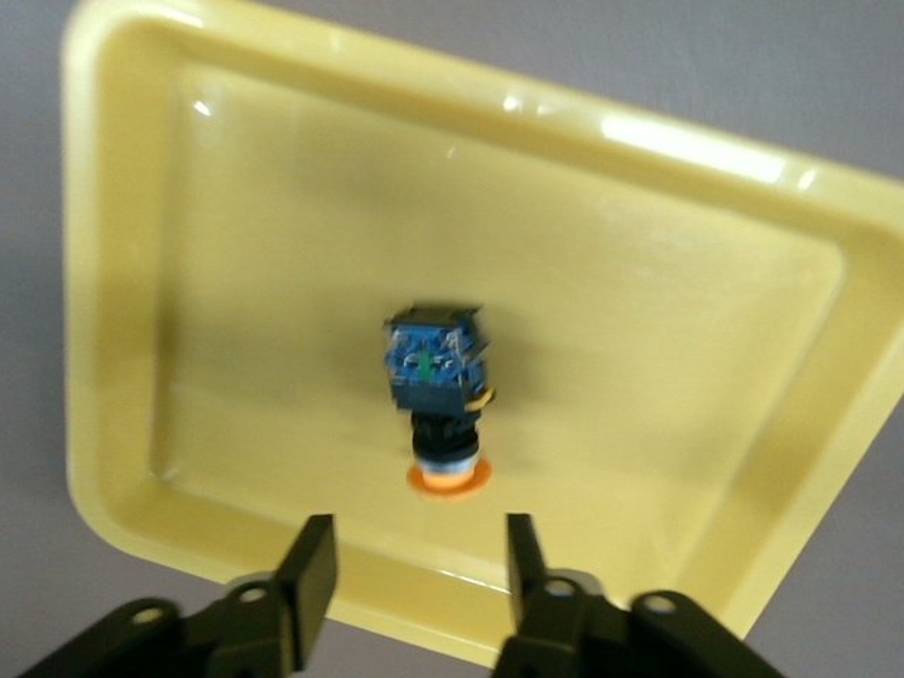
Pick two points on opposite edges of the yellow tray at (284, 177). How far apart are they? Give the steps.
Physical size ~ 32.9 cm
Opposite edges: (66, 247), (852, 468)
Size in the image = sqrt((852 - 66)**2 + (468 - 247)**2) = 816 px
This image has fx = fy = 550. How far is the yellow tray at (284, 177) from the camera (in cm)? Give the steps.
Distance = focal length * physical size / size in the image = 550 * 32.9 / 816 = 22.2 cm
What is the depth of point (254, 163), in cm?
22.9
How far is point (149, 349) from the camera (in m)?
0.27
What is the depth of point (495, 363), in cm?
24.7
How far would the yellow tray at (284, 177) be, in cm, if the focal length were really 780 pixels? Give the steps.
Distance = focal length * physical size / size in the image = 780 * 32.9 / 816 = 31.4 cm
